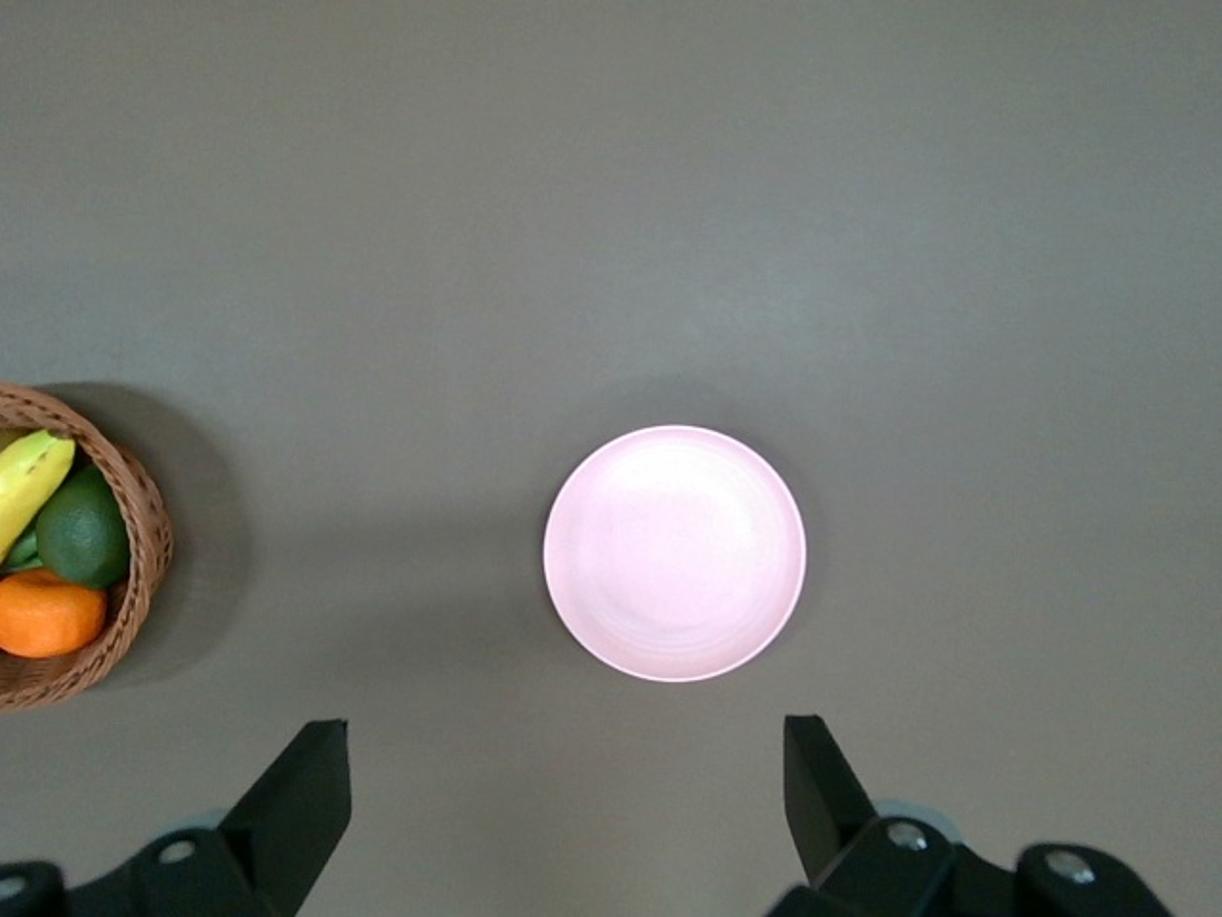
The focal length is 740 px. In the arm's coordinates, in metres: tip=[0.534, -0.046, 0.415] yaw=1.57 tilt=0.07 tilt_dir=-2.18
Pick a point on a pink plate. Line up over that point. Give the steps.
Pink plate: at (676, 539)
Where the gripper would land: (626, 497)
Gap right in the picture ≈ 0.039 m
Gap up in the picture ≈ -0.034 m
Picture right, in the arm's axes = (cos(yaw), sin(yaw)) = (cos(1.57), sin(1.57)) = (0.001, 1.000)
Picture up, in the arm's axes = (-sin(yaw), cos(yaw)) = (-1.000, 0.001)
Move = gap right × picture right + gap up × picture up = 0.039 × (0.001, 1.000) + (-0.034) × (-1.000, 0.001) = (0.034, 0.039) m
Goal = tip + move = (0.534, -0.046) + (0.034, 0.039) = (0.568, -0.007) m
Length of the move = √(0.034² + 0.039²) = 0.052 m
Lined up before the move (within 0.02 m)? 0.052 ≥ 0.02, so no
